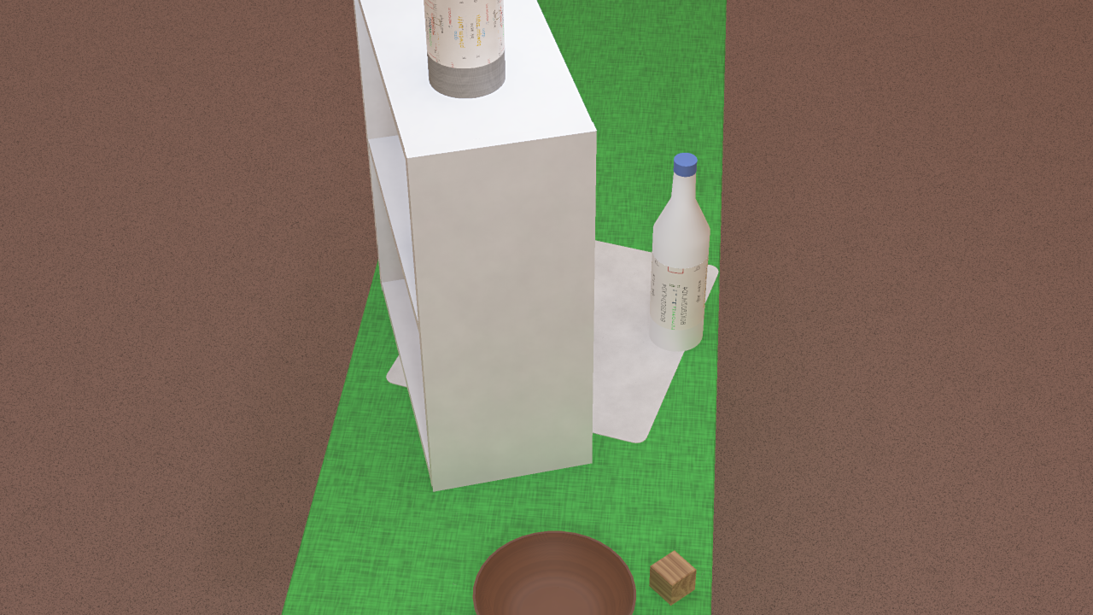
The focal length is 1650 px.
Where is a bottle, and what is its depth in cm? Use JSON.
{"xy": [679, 264], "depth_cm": 220.2}
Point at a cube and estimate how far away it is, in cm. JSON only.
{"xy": [672, 577], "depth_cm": 194.9}
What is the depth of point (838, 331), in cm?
336.9
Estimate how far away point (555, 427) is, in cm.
208.5
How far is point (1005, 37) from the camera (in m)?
4.22
